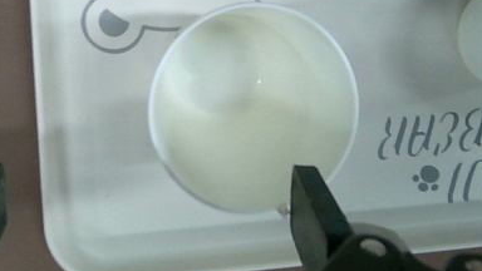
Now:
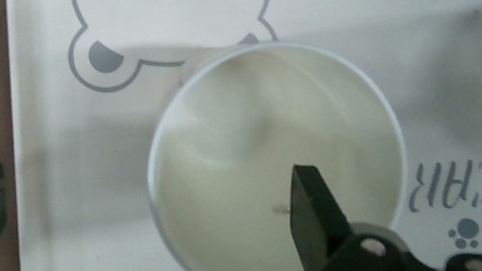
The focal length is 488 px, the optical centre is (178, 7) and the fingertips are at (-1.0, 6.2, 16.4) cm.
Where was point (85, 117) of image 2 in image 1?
[97, 75]
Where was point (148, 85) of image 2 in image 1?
[150, 48]
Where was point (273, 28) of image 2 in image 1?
out of view
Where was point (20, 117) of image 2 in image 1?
[41, 74]
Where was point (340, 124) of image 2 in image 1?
[313, 83]
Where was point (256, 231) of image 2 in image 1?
[240, 166]
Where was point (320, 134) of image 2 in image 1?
[296, 92]
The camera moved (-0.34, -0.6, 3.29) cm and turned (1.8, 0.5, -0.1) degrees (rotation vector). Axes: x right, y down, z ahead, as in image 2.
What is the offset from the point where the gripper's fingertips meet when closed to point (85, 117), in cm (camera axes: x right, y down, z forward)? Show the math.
In image 1: (97, 75)
Lens distortion: small
Without the rotation = (97, 75) rotated by (-1.8, -0.5, 0.1) degrees = (92, 91)
Parallax in y = 91 - 117 = -26 px
Pixels from centre = 91 - 7 = 84 px
Depth = (focal length × move down - pixels from centre × move ahead) / parallax = (488 × (-0.6) - 84 × 3.29) / (-26) = (-292.8 - 276.36) / (-26) = -569.16 / (-26) = 21.9 cm
Right of the camera = (x - centre x) × depth / focal length = (85 - 178) × 21.9 / 488 = -4.2 cm
Down from the camera = (y - centre y) × depth / focal length = (117 - 7) × 21.9 / 488 = 4.9 cm
From the fingertips = (right, down, depth) - fingertips = (-4.2, 4.9, 21.9) - (-1.0, 6.2, 16.4) = (-3.2, -1.3, 5.5) cm
If I closed now, would that point be between the fingertips? no
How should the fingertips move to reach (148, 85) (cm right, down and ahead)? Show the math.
In image 1: (150, 48)
Lens distortion: small
Without the rotation = (150, 48) rotated by (-1.8, -0.5, 0.1) degrees = (146, 63)
Parallax in y = 63 - 85 = -22 px
Pixels from centre = 63 - 7 = 56 px
Depth = (focal length × move down - pixels from centre × move ahead) / parallax = (488 × (-0.6) - 56 × 3.29) / (-22) = (-292.8 - 184.24) / (-22) = -477.04 / (-22) = 21.7 cm
Right of the camera = (x - centre x) × depth / focal length = (148 - 178) × 21.7 / 488 = -1.3 cm
Down from the camera = (y - centre y) × depth / focal length = (85 - 7) × 21.7 / 488 = 3.5 cm
From the fingertips = (right, down, depth) - fingertips = (-1.3, 3.5, 21.7) - (-1.0, 6.2, 16.4) = (-0.3, -2.7, 5.3) cm
If I closed now, would that point be between the fingertips? no
